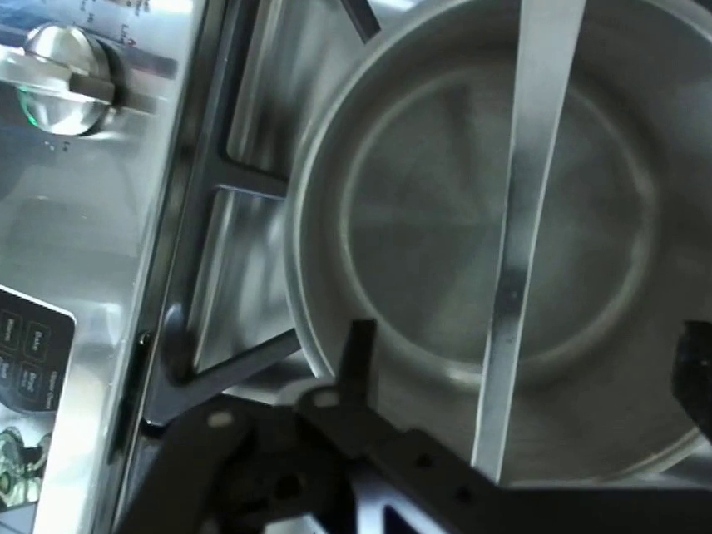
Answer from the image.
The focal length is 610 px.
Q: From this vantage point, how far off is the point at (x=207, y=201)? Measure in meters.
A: 0.301 meters.
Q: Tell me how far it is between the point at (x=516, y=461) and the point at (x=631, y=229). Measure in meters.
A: 0.126 meters.
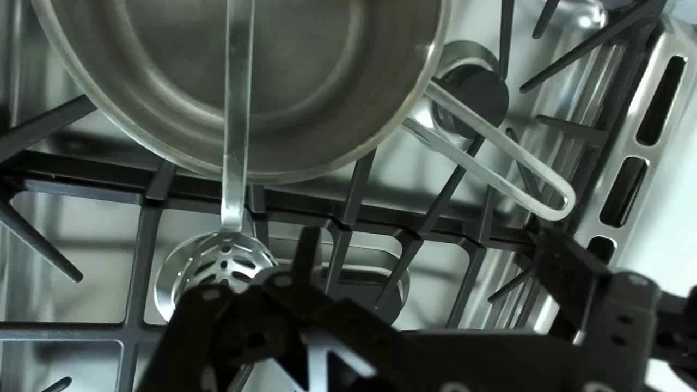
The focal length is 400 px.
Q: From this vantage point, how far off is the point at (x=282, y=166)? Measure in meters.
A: 0.203 meters.
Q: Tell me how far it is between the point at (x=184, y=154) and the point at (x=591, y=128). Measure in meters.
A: 0.381 meters.
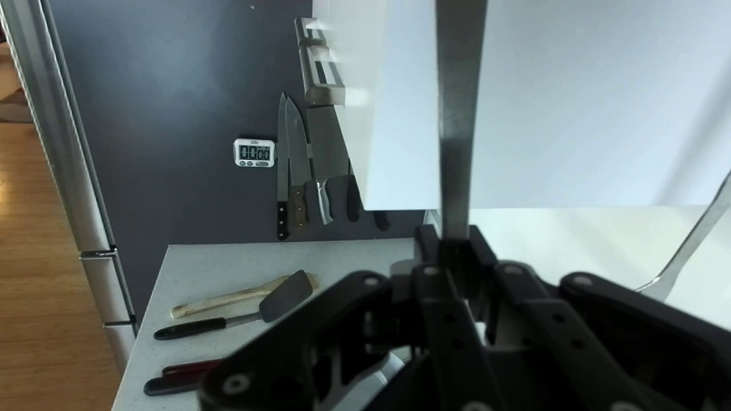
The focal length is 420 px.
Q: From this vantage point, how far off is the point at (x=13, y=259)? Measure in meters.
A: 2.016 meters.
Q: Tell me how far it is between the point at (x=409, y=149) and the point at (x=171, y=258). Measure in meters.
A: 0.870 meters.
